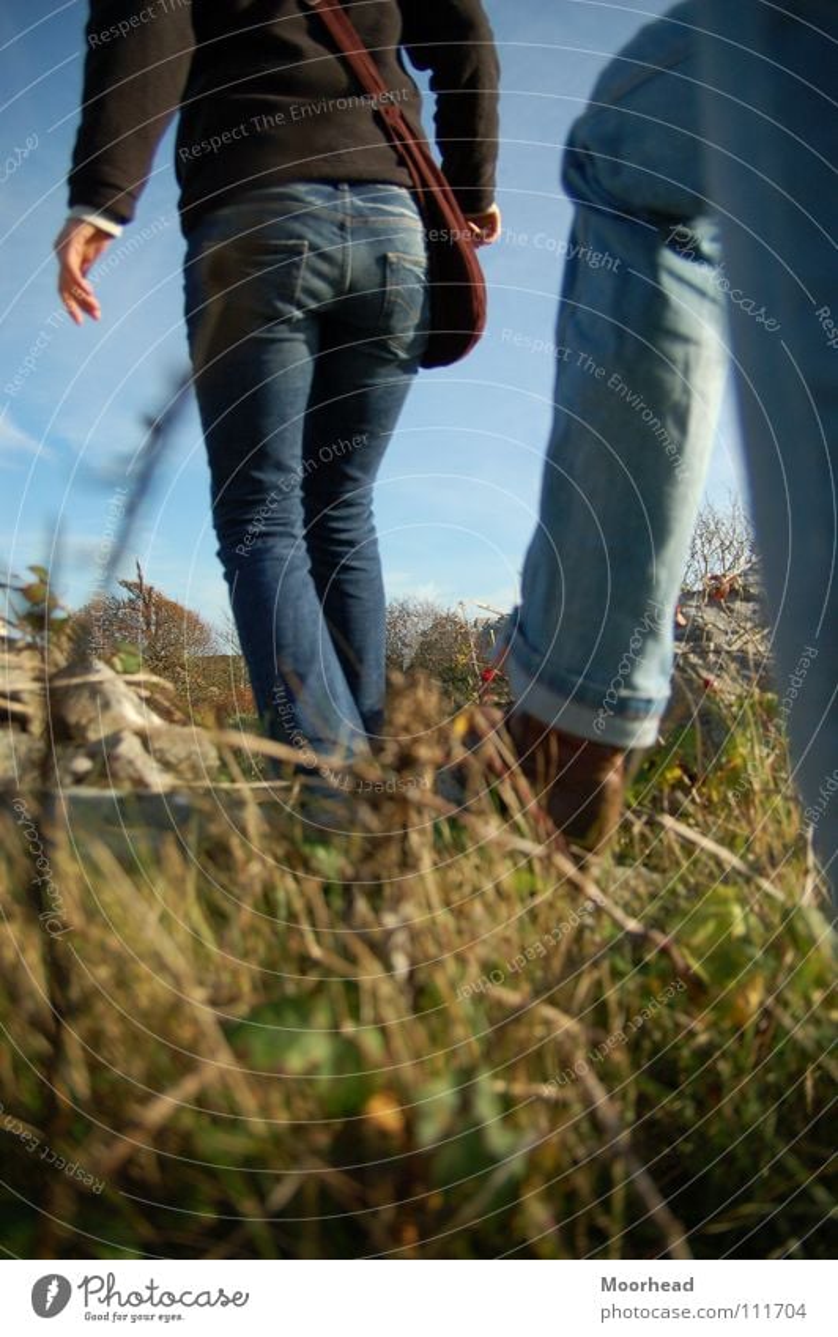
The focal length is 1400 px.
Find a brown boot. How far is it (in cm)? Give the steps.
Pixel: (574, 780)
Edges: (517, 714), (615, 830)
Span in pixels = √((615 - 517)² + (830 - 714)²) = 152 px
True span ≈ 19.4 cm
Depth = focal length × true span / span in pixels = 1400 × 19.4 / 152 = 178.7 cm
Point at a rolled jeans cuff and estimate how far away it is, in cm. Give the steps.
Pixel: (585, 714)
Edges: (509, 682), (657, 736)
Span in pixels = √((657 - 509)² + (736 - 682)²) = 158 px
True span ≈ 20.2 cm
Depth = focal length × true span / span in pixels = 1400 × 20.2 / 158 = 179.0 cm
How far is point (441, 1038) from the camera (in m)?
1.34
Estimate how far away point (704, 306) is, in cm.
172.4
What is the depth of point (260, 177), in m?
2.04
